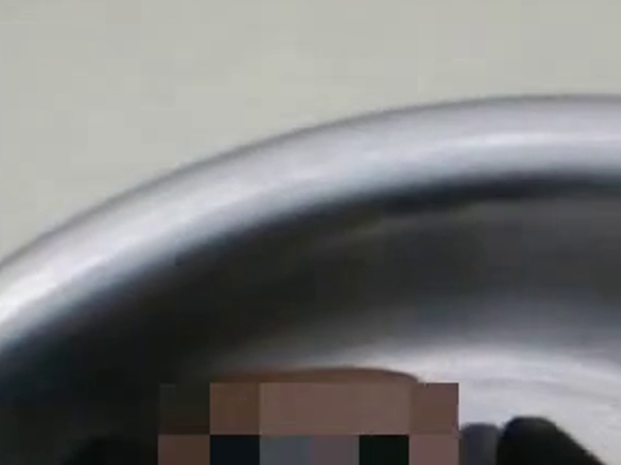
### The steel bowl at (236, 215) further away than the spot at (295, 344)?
no

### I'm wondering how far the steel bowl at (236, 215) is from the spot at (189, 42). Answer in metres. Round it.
0.06 m

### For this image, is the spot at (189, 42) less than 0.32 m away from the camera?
yes

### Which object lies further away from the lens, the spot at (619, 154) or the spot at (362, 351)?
the spot at (362, 351)

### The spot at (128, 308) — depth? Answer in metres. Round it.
0.10 m

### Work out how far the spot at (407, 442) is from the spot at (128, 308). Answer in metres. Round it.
0.03 m

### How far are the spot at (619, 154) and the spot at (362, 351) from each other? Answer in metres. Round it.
0.04 m

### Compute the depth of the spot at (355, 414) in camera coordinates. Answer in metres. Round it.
0.11 m

